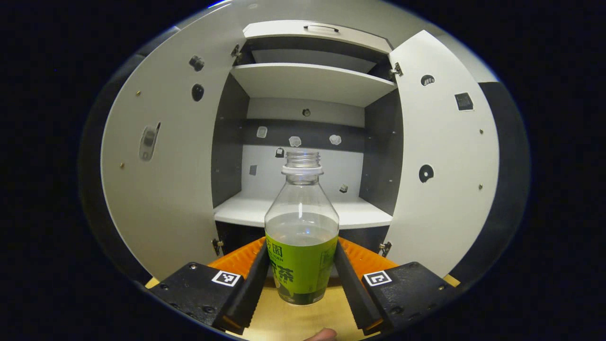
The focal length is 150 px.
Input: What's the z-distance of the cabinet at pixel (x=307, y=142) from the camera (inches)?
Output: About 23.0 in.
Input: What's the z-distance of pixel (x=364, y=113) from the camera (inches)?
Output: About 23.1 in.
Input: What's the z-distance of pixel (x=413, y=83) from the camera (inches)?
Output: About 9.1 in.
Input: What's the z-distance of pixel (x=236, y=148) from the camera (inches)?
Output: About 19.7 in.
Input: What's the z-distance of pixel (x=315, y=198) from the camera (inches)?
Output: About 4.4 in.
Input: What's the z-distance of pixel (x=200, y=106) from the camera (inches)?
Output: About 9.0 in.
